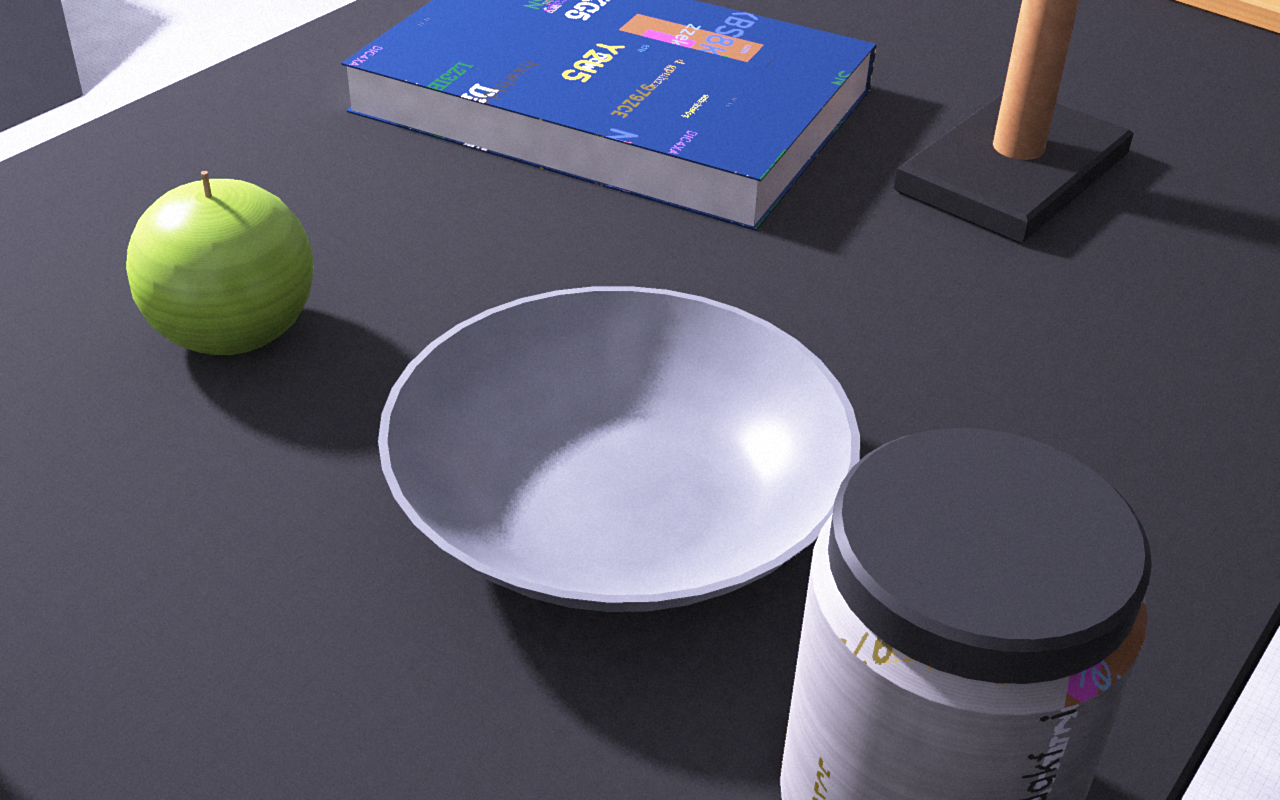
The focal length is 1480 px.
Looking at this photo, what's the depth of the jar seen at (965, 625)? No need to be exact. I'd estimate 33 cm.
If I drew a straight line from the book seen at (622, 93) to the bowl seen at (618, 446), how long would it be? No need to be exact. Close to 23 cm.
How much distance separates the camera from the bowl seen at (618, 446)? No need to be exact. Its depth is about 54 cm.
Looking at this photo, would you say point (308, 273) is nearer to the camera than point (617, 75)? Return a boolean. true
How much greater is the camera distance to the book seen at (622, 93) than to point (1019, 766)? No need to be exact. 35 cm farther.
I'm checking: point (993, 775) further than 16 cm from the camera? Return a boolean. true
how far away is point (814, 362) from the camera in this shot
No need to be exact. Maybe 53 cm.
please estimate depth for point (611, 386)
No need to be exact. Around 56 cm.
